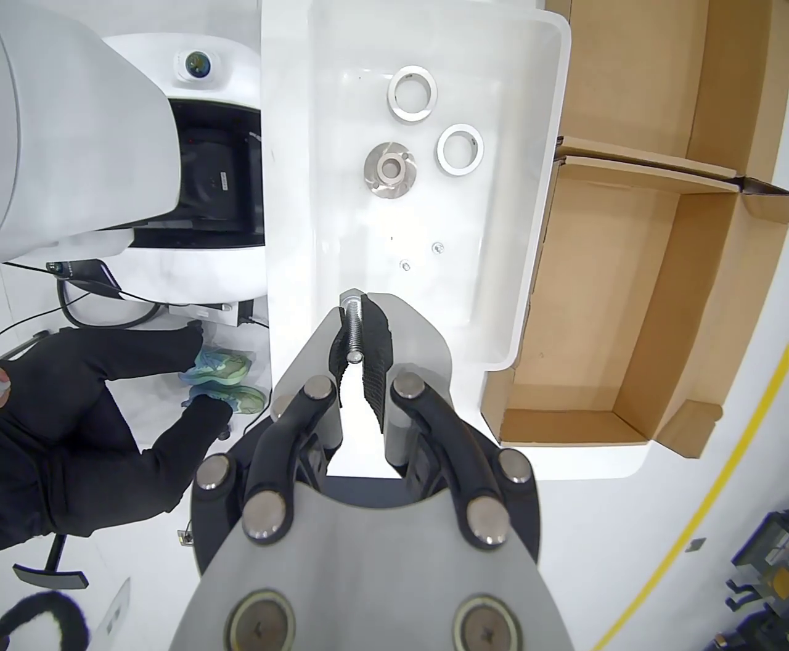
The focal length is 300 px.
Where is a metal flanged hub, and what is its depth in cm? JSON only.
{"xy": [389, 169], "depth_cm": 30.5}
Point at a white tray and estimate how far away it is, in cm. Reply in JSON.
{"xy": [530, 204], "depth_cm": 25.0}
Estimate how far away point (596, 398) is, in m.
0.412
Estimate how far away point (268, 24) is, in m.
0.276
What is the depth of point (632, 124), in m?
0.302
